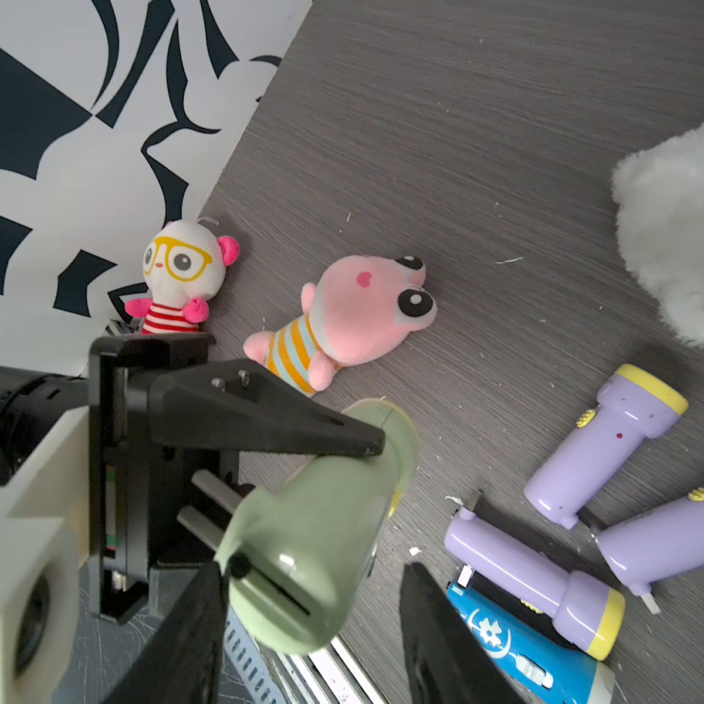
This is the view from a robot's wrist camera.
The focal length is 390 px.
- What direction, left or right, puts the gripper in line with the purple flashlight located at <644, 406>?
- Right
- For this image, determine the depth of the pink plush located at <366, 304>.
- About 34.4 cm
- Sighting down the gripper, is the pink plush located at <366, 304> within 2 cm of that line? Reply YES or NO.
- NO
- If we only count the gripper's forward direction, how far is the purple flashlight located at <644, 406> from the fingertips?
- About 16.3 cm
